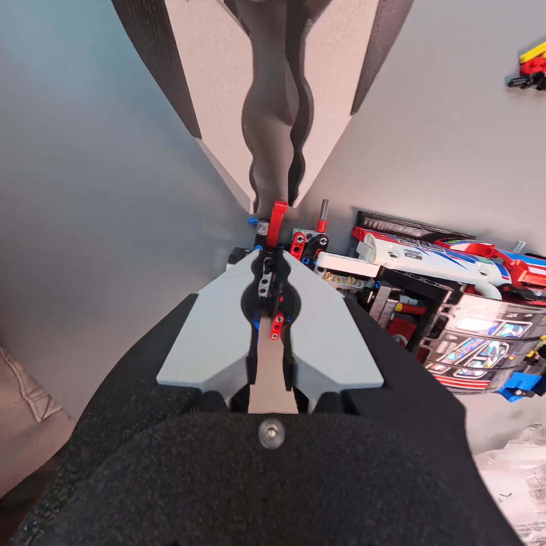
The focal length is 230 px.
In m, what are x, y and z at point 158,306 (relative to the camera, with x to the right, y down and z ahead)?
(-0.099, 0.030, 0.199)

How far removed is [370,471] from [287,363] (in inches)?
1.50

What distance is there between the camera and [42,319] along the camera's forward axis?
0.649 feet

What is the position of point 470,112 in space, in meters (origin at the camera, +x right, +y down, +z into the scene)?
(0.132, -0.107, 0.153)

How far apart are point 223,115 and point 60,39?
0.126 meters

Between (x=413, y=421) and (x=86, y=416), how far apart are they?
8.0 centimetres

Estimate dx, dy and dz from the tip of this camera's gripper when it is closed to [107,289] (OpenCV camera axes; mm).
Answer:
(-137, 28, 38)

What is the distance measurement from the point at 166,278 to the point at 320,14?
17.8 centimetres

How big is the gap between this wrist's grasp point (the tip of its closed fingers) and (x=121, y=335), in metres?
0.165

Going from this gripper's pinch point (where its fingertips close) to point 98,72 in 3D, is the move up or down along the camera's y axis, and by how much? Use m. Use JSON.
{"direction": "up", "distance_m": 0.105}

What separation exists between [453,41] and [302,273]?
0.171 metres

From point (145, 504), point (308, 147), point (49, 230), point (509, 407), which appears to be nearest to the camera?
point (145, 504)

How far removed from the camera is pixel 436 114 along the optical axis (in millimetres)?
152

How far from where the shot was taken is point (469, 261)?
15.3 cm

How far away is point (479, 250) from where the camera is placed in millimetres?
167

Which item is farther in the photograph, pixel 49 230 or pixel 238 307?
pixel 49 230

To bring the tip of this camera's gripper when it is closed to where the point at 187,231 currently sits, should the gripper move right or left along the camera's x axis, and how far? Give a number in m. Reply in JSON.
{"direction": "left", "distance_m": 0.065}

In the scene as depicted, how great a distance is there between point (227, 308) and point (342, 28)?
107 mm

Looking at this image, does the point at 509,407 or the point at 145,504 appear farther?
the point at 509,407

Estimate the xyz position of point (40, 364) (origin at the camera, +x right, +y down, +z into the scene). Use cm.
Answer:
(-21.9, 8.6, 21.6)

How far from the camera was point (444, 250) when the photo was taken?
6.24 inches

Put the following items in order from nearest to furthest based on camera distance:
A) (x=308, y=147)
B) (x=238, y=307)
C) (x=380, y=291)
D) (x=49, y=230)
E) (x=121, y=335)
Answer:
1. (x=238, y=307)
2. (x=308, y=147)
3. (x=380, y=291)
4. (x=49, y=230)
5. (x=121, y=335)

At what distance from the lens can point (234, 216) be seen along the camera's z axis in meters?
0.173

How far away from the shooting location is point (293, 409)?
256 millimetres

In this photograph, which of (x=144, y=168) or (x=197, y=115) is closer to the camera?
(x=197, y=115)

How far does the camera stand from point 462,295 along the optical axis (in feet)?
0.417

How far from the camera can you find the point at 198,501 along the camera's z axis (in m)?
0.041
